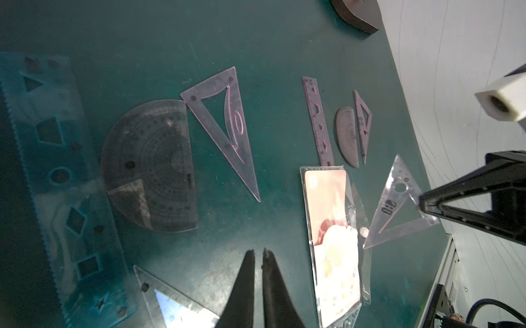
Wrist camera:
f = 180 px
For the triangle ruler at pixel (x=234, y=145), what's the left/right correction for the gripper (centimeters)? left 2.5
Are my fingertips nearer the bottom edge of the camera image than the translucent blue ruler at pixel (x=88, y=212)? yes
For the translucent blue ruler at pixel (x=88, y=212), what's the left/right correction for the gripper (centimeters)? left 10.2
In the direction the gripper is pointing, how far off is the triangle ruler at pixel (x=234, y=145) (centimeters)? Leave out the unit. 9.8
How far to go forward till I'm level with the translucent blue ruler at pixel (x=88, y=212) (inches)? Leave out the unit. 0.8
